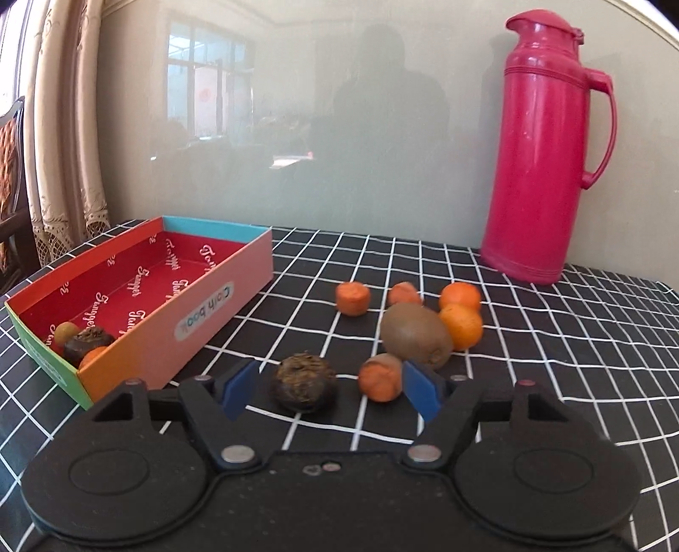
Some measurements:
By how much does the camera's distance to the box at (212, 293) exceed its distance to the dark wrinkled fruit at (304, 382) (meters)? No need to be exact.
Around 0.05 metres

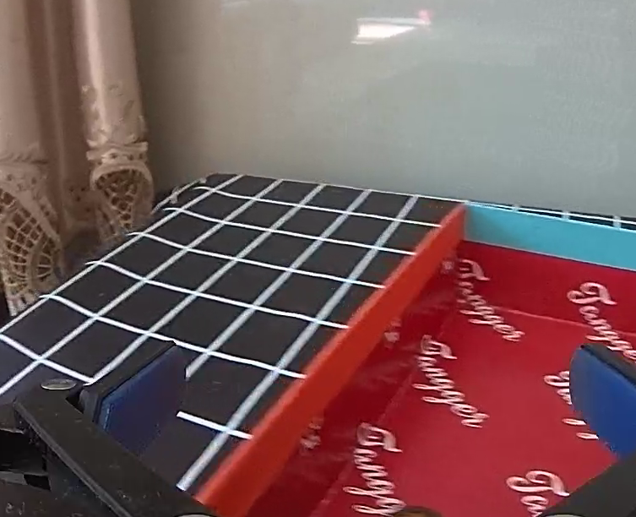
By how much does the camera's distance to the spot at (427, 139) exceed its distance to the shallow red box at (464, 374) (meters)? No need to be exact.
Around 0.24 metres

